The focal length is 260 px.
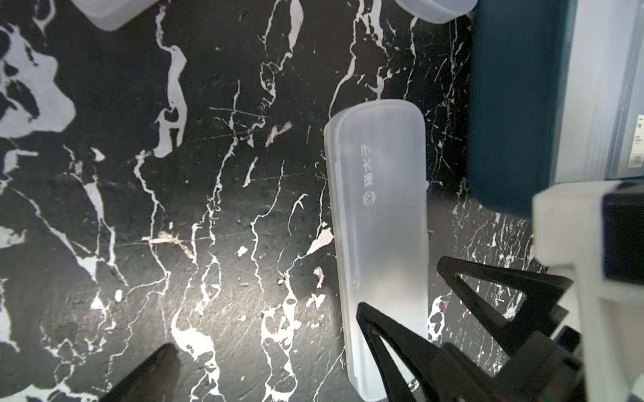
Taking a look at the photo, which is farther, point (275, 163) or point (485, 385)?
point (275, 163)

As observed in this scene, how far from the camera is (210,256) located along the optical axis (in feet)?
0.49

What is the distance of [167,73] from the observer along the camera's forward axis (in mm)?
129

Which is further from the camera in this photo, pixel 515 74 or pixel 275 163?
pixel 515 74

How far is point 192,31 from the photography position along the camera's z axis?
13.2cm

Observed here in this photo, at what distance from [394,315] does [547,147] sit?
149 millimetres

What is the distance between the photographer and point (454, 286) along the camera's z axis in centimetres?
21.0

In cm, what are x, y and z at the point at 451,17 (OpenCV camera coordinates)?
(9.1, -12.1, 19.5)

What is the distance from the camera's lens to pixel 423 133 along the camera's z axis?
0.20 metres

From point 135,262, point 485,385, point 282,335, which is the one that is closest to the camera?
point 485,385

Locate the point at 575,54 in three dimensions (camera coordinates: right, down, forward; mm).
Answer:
(214, -116, 239)

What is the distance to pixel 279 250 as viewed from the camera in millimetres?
170

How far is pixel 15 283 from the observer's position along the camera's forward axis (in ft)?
0.37

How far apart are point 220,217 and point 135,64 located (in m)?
0.08

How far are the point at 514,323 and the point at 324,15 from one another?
22.0cm

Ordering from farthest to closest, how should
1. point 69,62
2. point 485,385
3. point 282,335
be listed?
point 282,335 > point 69,62 > point 485,385

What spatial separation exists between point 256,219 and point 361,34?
0.13 metres

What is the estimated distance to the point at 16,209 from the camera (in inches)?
4.30

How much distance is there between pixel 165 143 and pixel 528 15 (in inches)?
8.82

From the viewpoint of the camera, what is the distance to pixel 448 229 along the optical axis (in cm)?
24.3

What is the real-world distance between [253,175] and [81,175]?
8.0 centimetres

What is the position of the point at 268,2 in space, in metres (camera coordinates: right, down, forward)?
(-0.030, -0.101, 0.146)
